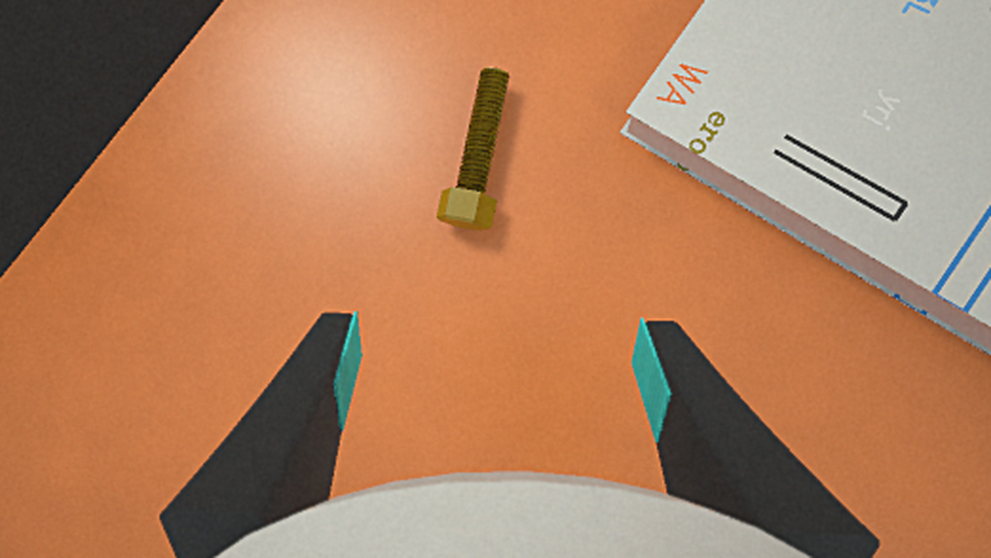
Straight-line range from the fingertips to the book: 16.2 cm.
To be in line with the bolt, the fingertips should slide 0.4 cm left.
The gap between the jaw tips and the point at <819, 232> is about 13.6 cm.
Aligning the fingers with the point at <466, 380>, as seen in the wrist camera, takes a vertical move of 7.9 cm down.
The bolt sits 22.0 cm from the camera.
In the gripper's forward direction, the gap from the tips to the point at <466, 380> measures 6.6 cm.
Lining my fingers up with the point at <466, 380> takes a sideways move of 0.7 cm left.
